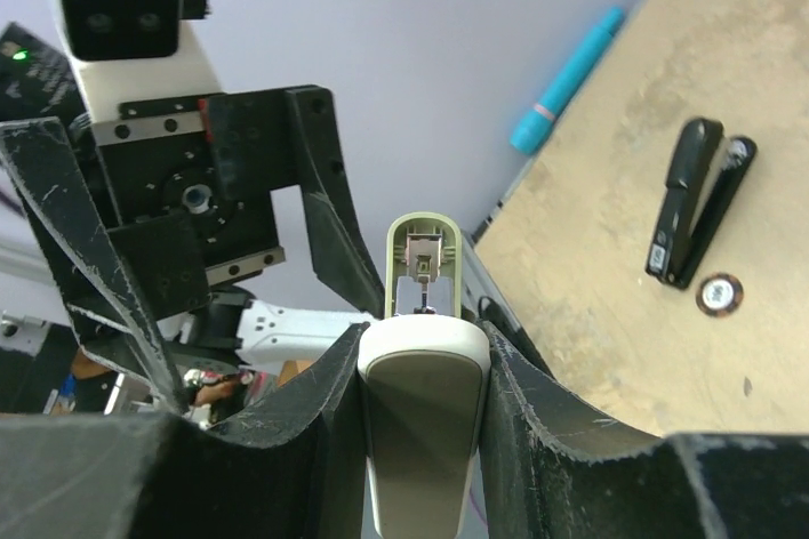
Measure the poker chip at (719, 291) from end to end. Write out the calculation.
Physical size ≈ 3.9 cm
Edges: (719, 273), (719, 316)
Apparent size = 316 - 273 = 43 px
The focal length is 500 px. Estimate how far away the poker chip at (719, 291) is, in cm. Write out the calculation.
Distance = focal length · physical size / apparent size = 500 · 3.9 / 43 = 45.3 cm
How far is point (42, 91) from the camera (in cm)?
23.9
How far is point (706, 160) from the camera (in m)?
0.430
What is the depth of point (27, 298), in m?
0.896
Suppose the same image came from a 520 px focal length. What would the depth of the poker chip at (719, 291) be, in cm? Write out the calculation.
Distance = focal length · physical size / apparent size = 520 · 3.9 / 43 = 47.2 cm
